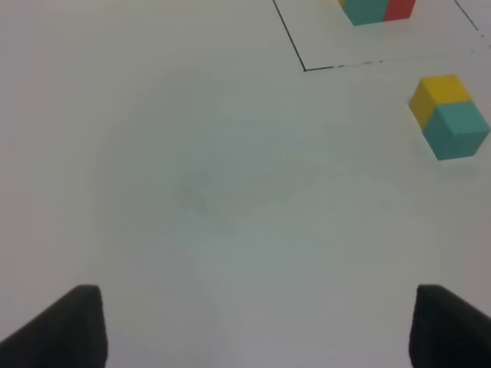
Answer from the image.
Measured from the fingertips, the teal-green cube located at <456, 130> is 377 millimetres away.
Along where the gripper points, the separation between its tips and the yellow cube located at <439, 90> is 367 millimetres.
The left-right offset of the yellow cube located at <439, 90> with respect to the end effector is 188 millimetres to the right.
